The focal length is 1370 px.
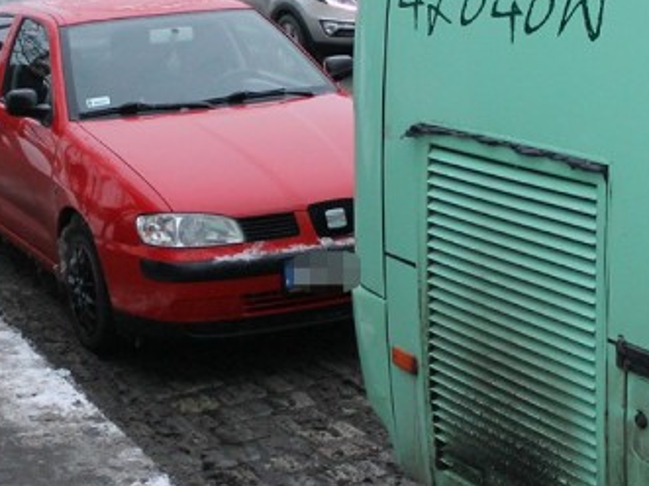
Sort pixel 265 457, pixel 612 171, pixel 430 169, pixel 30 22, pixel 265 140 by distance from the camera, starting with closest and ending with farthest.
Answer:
pixel 612 171 → pixel 430 169 → pixel 265 457 → pixel 265 140 → pixel 30 22

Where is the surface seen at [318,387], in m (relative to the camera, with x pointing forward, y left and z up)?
(6.40, 0.03, -0.66)

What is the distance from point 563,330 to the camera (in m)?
3.30

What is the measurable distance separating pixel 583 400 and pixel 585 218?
17.1 inches

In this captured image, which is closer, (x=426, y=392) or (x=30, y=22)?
(x=426, y=392)

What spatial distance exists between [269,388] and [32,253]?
1.98 m

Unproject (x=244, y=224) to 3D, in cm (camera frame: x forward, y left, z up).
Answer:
(626, 37, 9)

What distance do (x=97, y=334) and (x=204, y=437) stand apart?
1125mm

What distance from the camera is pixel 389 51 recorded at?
3.87 m

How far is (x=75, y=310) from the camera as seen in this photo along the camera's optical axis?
692 centimetres

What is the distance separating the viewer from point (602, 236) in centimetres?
310

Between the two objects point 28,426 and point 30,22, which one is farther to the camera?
point 30,22

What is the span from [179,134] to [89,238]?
0.70 meters

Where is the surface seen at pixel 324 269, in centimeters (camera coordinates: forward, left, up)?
(545, 0, -10)

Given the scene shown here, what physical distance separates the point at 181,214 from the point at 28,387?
1.06 meters

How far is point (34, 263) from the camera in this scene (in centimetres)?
864

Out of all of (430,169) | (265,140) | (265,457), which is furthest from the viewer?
(265,140)

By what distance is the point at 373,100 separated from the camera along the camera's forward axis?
396 cm

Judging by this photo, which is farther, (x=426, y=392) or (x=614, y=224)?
(x=426, y=392)

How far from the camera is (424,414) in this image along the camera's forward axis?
12.8 ft

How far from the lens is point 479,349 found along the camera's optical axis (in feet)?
11.9

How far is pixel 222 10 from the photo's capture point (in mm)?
8079

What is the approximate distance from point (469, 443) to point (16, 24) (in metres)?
5.34
